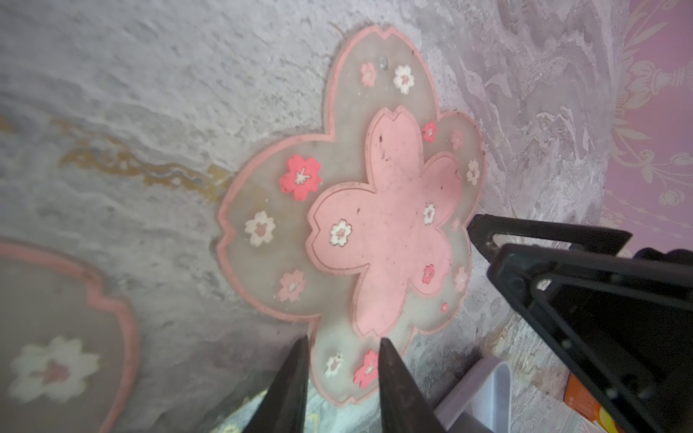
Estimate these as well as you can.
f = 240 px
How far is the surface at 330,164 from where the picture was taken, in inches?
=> roughly 3.6 inches
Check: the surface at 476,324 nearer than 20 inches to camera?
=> yes
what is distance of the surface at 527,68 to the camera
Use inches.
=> roughly 7.1 inches
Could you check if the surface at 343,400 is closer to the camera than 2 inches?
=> no
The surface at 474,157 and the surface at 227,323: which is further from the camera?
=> the surface at 474,157
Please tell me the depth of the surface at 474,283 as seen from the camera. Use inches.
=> roughly 6.8 inches
